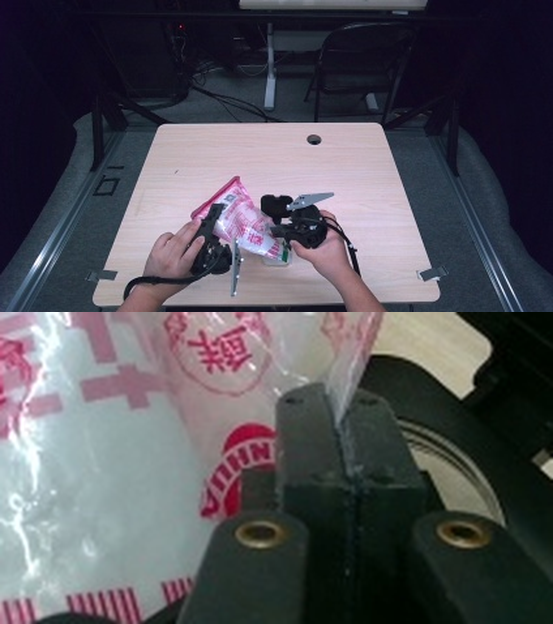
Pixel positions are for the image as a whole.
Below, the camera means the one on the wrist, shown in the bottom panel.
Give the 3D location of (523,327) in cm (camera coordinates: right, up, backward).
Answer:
(4.8, 2.7, -11.8)

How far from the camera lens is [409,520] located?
0.261 ft

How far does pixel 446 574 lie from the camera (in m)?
0.067

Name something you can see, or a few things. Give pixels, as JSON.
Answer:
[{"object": "bag", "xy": [1, 342]}]

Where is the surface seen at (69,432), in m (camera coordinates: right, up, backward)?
(-0.040, 0.007, -0.117)

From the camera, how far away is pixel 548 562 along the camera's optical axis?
0.115m

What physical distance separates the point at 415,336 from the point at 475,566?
0.600 feet

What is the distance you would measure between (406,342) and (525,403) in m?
0.116

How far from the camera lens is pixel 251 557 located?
7.1cm

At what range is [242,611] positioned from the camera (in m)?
0.062

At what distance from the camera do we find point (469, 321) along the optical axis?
0.128 m

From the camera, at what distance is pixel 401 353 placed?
236 millimetres

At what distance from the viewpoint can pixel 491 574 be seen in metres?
0.067
